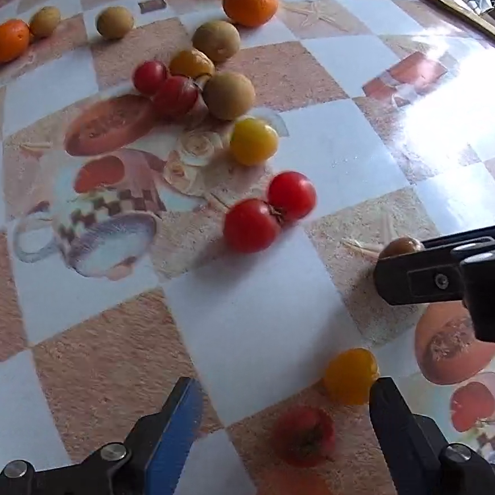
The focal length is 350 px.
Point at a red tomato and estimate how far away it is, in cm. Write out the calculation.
Pixel: (250, 223)
Opposite edges: (225, 239), (272, 214)
Size in pixels = sqrt((272 - 225)**2 + (239 - 214)**2) = 53 px
Real size ~ 2.1 cm
Depth = focal length * real size / size in pixels = 350 * 2.1 / 53 = 13.9 cm
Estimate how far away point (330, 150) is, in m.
0.17
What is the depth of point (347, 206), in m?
0.16
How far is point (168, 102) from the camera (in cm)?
14.6
